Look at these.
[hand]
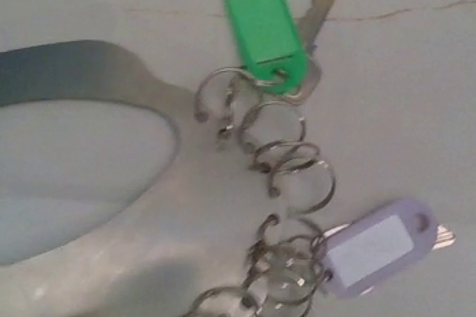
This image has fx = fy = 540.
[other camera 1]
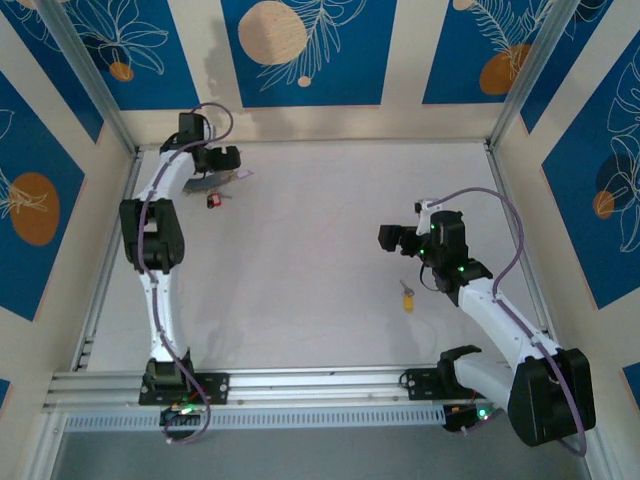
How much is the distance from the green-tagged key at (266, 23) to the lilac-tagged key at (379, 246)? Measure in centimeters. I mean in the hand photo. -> roughly 8.9 cm
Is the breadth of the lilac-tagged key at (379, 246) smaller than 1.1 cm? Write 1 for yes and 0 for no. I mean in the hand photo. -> 0
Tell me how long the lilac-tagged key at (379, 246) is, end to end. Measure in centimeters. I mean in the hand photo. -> roughly 4.3 cm
